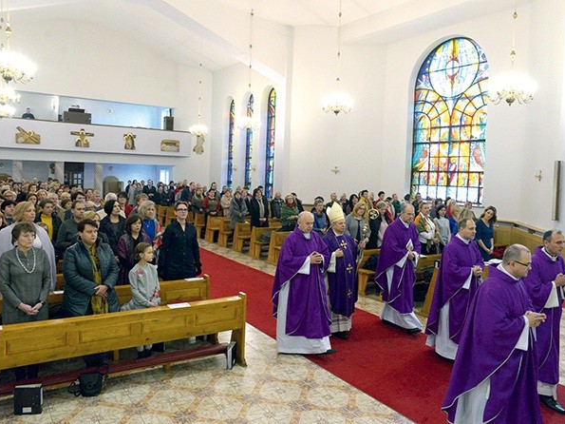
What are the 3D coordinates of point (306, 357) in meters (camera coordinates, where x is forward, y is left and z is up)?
(5.72, -0.28, -1.70)

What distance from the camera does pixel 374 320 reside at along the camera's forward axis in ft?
23.5

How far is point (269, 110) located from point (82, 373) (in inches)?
662

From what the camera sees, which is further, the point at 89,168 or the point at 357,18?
the point at 89,168

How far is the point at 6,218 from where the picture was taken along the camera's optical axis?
6863 millimetres

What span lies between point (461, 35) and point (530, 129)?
144 inches

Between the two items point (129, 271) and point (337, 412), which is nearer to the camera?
point (337, 412)

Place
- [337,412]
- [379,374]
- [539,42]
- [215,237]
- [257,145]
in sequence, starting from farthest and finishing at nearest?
[257,145] → [215,237] → [539,42] → [379,374] → [337,412]

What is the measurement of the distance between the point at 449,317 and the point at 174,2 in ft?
39.2

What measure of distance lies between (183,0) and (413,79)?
725cm

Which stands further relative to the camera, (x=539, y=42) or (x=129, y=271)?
(x=539, y=42)

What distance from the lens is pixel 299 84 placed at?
634 inches

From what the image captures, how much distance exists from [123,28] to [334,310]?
777 inches

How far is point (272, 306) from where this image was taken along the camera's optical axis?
7.75 meters

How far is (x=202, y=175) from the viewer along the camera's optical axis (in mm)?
23902

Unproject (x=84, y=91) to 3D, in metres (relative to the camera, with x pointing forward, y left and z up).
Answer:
(21.91, 8.87, 5.37)

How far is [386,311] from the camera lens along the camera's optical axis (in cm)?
700

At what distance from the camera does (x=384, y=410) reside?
14.8 feet

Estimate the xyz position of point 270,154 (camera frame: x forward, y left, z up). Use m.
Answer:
(20.42, 0.51, 2.39)

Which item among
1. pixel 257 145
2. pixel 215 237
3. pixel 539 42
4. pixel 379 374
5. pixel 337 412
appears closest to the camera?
pixel 337 412

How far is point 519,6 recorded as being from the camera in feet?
38.5

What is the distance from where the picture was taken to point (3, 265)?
444 cm

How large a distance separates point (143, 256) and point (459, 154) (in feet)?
37.0
